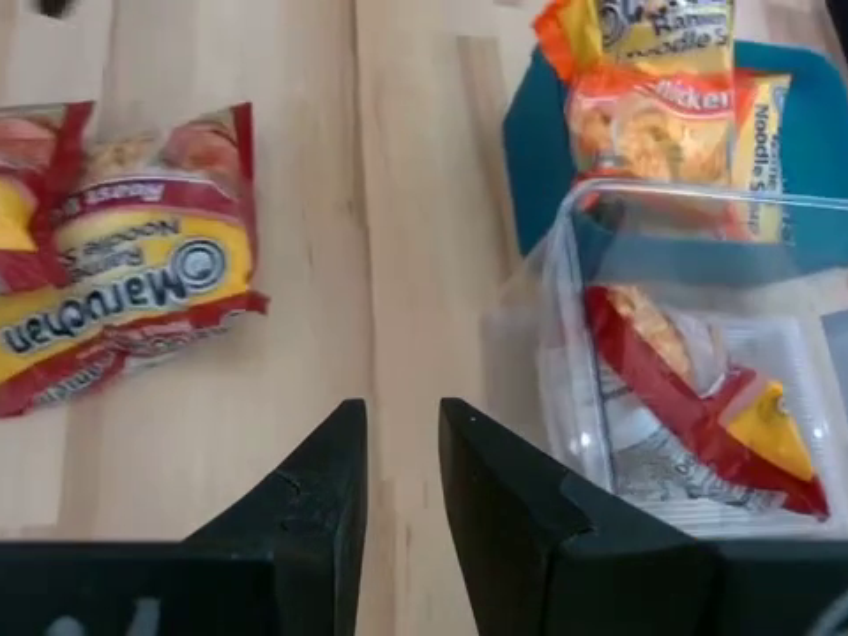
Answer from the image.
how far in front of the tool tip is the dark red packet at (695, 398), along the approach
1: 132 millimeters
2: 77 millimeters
2
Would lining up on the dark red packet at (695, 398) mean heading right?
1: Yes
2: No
1
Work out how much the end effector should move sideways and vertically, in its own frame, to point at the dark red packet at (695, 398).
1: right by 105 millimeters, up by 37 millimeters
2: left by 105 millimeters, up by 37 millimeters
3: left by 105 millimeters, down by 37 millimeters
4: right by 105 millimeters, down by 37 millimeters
4
